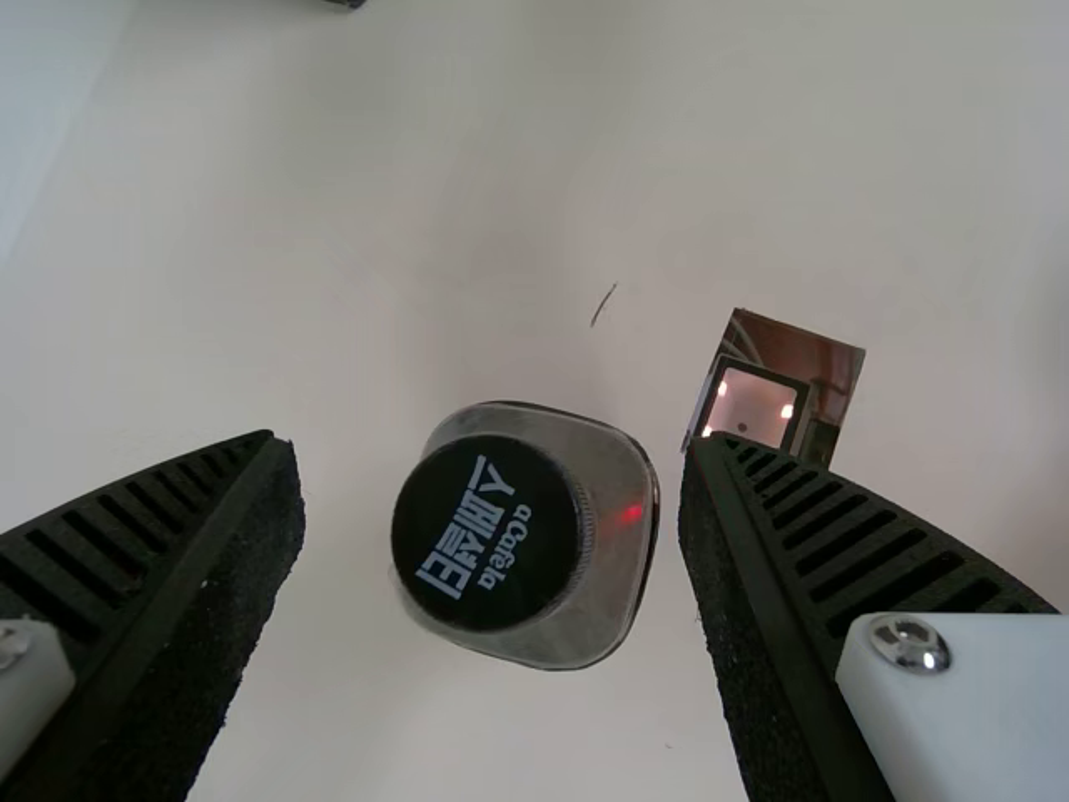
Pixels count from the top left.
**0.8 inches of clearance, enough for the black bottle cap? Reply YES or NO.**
NO

